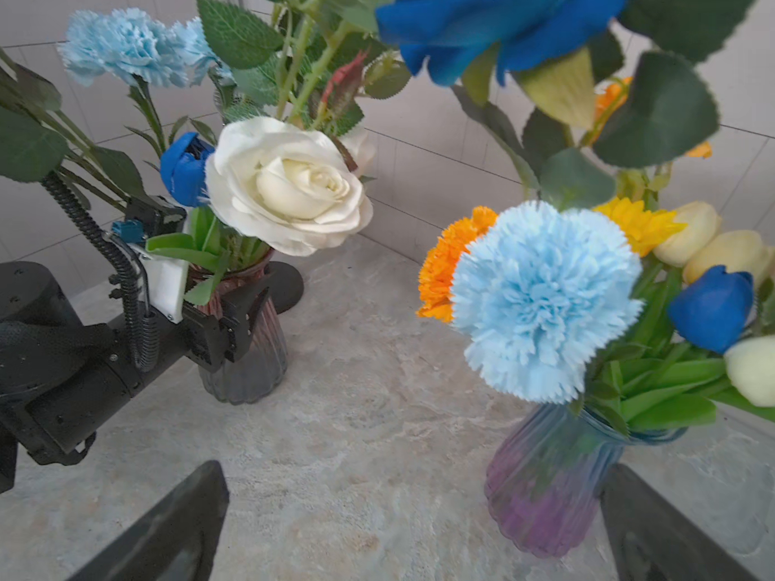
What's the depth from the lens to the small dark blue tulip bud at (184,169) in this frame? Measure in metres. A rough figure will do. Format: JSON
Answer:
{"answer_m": 0.21}
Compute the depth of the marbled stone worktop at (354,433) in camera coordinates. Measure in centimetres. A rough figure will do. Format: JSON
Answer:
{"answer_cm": 46}
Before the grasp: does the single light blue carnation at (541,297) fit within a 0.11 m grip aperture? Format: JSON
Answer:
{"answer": true}
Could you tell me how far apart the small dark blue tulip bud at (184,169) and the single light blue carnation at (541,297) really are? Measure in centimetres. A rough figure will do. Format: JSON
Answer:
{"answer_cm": 20}
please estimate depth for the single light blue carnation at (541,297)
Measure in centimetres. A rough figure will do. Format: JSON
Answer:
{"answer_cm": 13}
